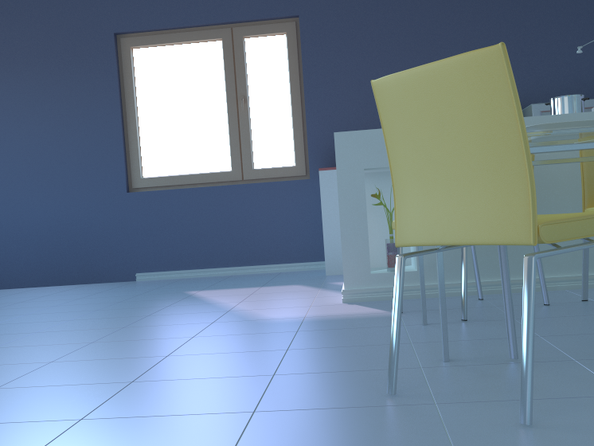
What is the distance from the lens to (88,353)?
2.41 m

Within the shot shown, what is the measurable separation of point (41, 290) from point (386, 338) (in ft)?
12.6

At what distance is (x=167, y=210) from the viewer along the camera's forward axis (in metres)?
5.64

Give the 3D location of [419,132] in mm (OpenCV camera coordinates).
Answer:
(252, -186, 1465)

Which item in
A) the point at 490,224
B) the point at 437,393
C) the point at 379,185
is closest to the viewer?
the point at 490,224

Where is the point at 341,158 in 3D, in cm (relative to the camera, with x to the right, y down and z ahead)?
(21, -30, 332)

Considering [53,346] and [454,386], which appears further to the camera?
[53,346]

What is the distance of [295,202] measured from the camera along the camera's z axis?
18.2 ft

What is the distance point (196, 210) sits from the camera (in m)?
5.62

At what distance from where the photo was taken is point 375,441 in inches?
49.5

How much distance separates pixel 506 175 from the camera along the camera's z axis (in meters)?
1.33

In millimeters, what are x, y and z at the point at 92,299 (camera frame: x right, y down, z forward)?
(-1275, 475, 4392)

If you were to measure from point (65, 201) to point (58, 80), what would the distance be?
967 mm

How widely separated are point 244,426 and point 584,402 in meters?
0.69

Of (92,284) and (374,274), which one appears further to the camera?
(92,284)

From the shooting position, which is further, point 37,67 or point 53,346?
point 37,67

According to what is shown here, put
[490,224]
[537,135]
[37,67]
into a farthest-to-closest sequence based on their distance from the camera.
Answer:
[37,67] > [537,135] > [490,224]

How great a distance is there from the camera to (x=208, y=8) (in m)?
5.59

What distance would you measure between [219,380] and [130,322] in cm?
139

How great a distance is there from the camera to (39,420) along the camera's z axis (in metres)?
1.57

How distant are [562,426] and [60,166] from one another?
16.8 ft

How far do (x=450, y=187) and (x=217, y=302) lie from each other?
2.45 meters

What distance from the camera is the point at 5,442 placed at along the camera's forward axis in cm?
141
